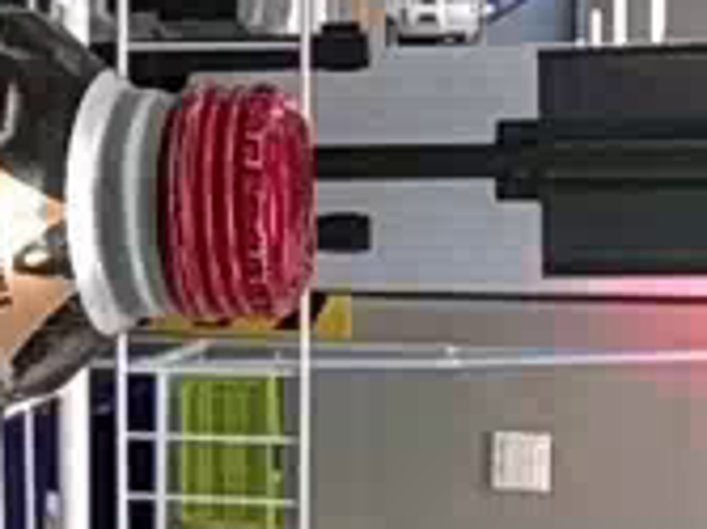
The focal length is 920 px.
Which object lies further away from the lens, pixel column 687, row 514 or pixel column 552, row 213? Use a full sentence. Between pixel column 687, row 514 and pixel column 552, row 213, the object deeper in the scene is pixel column 687, row 514.
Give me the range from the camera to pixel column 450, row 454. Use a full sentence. The estimated depth of pixel column 450, row 454 from the camera is 1.99 m.
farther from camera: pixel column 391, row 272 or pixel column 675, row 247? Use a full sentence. As for pixel column 391, row 272 and pixel column 675, row 247, the farther away is pixel column 391, row 272.
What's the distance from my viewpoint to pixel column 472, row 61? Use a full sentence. The distance between the lens and pixel column 472, row 61 is 1.95 m.
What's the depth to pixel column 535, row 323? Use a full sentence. From the viewpoint of this photo, pixel column 535, row 323 is 1.96 m away.
